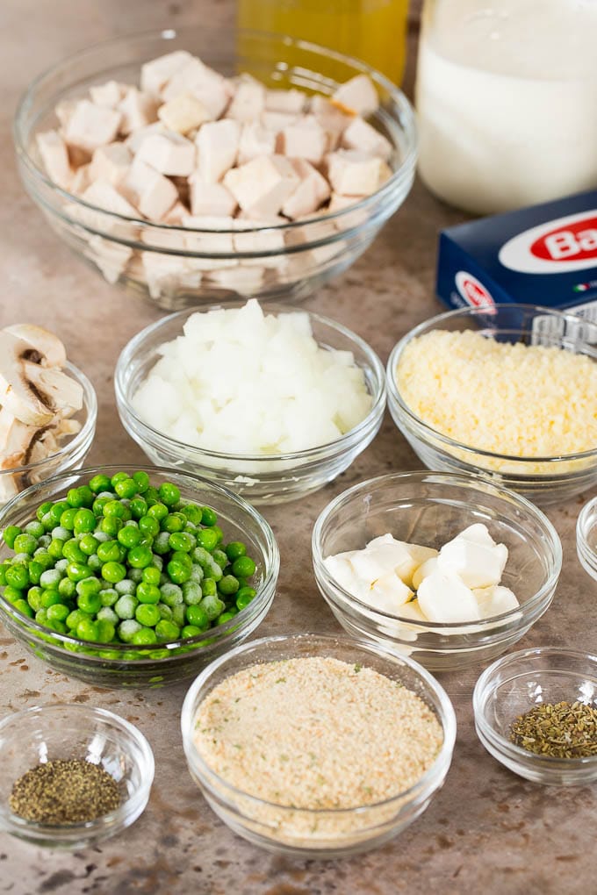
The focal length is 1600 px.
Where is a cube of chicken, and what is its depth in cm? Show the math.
Position in the image: (262, 184)
Opposite edges: (233, 194), (296, 174)
Apparent size = √((296 − 233)² + (194 − 174)²) = 66 px
Physical size ≈ 3.0 cm
Distance from the camera = focal length × physical size / apparent size = 1600 × 3.0 / 66 = 72.7 cm
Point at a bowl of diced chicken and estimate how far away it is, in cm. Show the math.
Position in the image: (216, 162)
Opposite edges: (17, 153), (412, 170)
Apparent size = √((412 − 17)² + (170 − 153)²) = 395 px
Physical size ≈ 18.0 cm
Distance from the camera = focal length × physical size / apparent size = 1600 × 18.0 / 395 = 72.9 cm
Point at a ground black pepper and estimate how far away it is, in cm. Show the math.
Position in the image: (64, 792)
Opposite edges: (10, 797), (118, 789)
Apparent size = √((118 − 10)² + (797 − 789)²) = 108 px
Physical size ≈ 3.6 cm
Distance from the camera = focal length × physical size / apparent size = 1600 × 3.6 / 108 = 53.3 cm
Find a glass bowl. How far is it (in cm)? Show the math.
Position in the image: (268, 247)
Opposite edges: (17, 161), (411, 185)
Apparent size = √((411 − 17)² + (185 − 161)²) = 395 px
Physical size ≈ 17.8 cm
Distance from the camera = focal length × physical size / apparent size = 1600 × 17.8 / 395 = 72.1 cm
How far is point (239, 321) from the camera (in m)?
0.660
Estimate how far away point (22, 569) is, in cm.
57.5
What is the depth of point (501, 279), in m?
0.728
